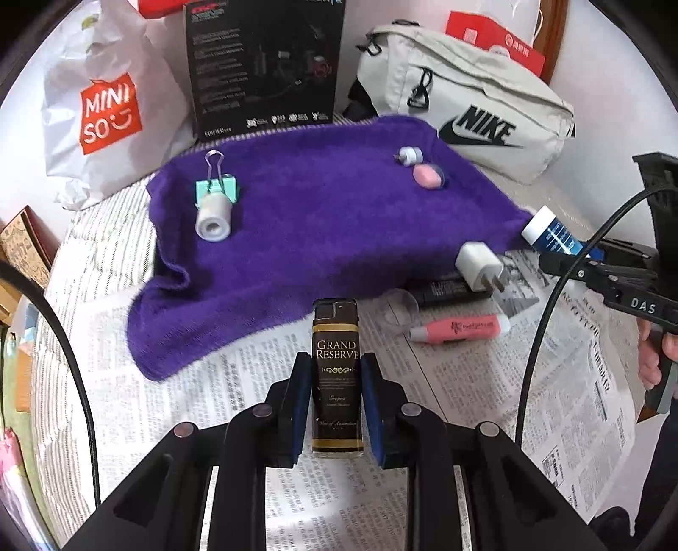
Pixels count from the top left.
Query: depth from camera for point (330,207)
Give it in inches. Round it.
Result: 9 in
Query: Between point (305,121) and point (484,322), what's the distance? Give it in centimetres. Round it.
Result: 37 cm
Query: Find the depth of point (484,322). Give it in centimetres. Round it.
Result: 17 cm
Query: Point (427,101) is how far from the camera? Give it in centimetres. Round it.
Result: 27 cm
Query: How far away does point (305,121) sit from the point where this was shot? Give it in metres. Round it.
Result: 0.34 m
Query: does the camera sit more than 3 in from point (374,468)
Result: yes
